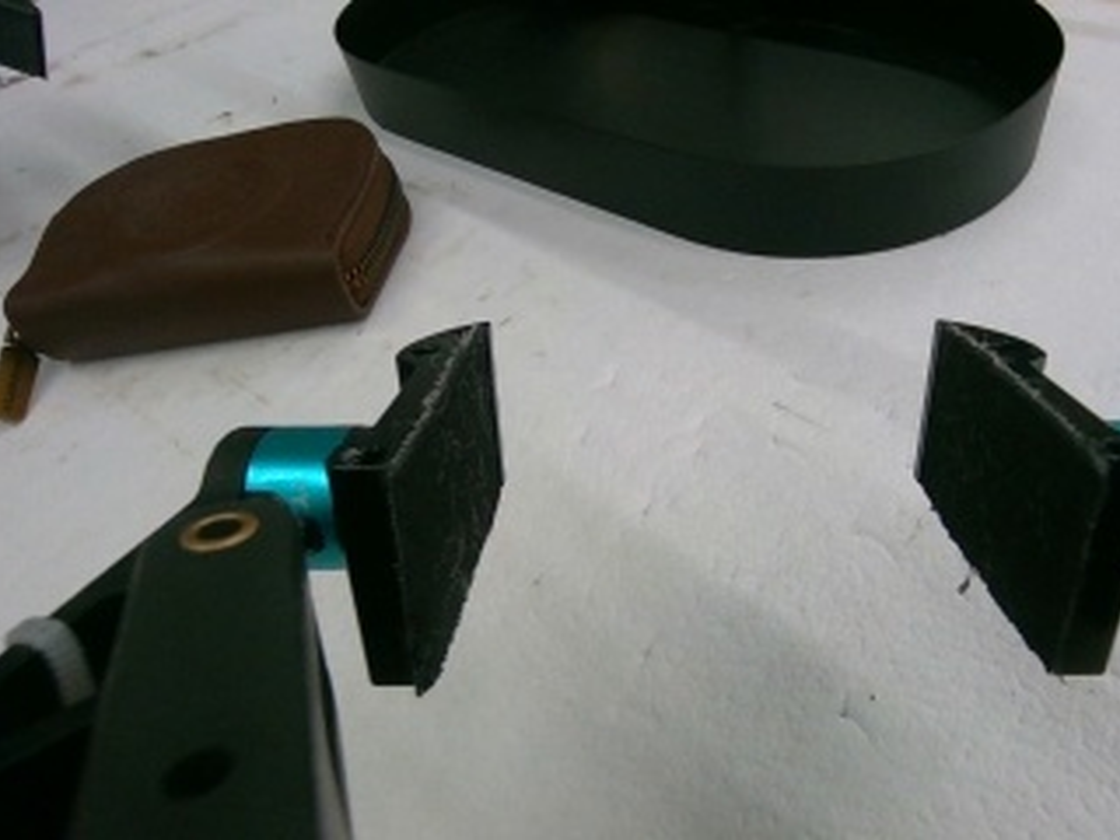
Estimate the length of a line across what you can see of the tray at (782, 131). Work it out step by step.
Actual span ≈ 23.6 cm
Edges: (386, 127), (1041, 127)
Span in the image = 1041 - 386 = 655 px
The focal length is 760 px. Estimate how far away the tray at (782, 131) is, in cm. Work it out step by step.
Depth = focal length · actual span / span in the image = 760 · 23.6 / 655 = 27.4 cm
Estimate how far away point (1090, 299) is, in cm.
19.7
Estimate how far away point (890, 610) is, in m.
0.146
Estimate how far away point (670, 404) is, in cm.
18.9
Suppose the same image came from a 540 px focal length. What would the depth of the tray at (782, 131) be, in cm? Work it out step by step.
Depth = focal length · actual span / span in the image = 540 · 23.6 / 655 = 19.5 cm
